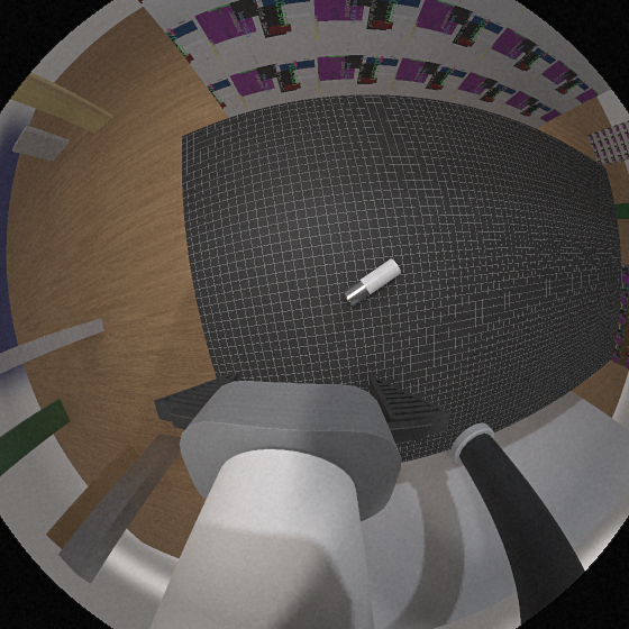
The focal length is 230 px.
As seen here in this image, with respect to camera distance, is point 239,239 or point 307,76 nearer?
point 239,239

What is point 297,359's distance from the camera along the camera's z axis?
299 millimetres

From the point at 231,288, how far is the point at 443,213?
0.293 m

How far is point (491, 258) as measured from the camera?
0.259m

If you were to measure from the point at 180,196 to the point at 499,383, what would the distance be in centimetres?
136.6

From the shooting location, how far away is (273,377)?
306 millimetres

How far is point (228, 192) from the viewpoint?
0.259 meters

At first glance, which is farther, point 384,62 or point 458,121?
point 384,62

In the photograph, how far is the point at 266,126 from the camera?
23.8 cm

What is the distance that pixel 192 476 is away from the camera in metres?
0.067

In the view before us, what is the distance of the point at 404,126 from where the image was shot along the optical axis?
0.751 ft

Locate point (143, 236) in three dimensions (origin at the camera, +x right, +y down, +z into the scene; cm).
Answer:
(-92.4, -42.1, 96.5)

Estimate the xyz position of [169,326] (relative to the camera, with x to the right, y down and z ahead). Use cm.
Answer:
(-76.5, 6.2, 105.5)

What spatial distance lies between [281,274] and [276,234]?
0.165 ft

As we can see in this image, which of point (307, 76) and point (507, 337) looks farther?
point (307, 76)

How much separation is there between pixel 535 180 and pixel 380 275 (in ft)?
1.200

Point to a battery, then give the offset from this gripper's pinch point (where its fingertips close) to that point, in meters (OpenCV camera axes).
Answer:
(372, 282), offset (0.073, -0.083, 0.101)

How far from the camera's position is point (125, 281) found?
3.343 ft
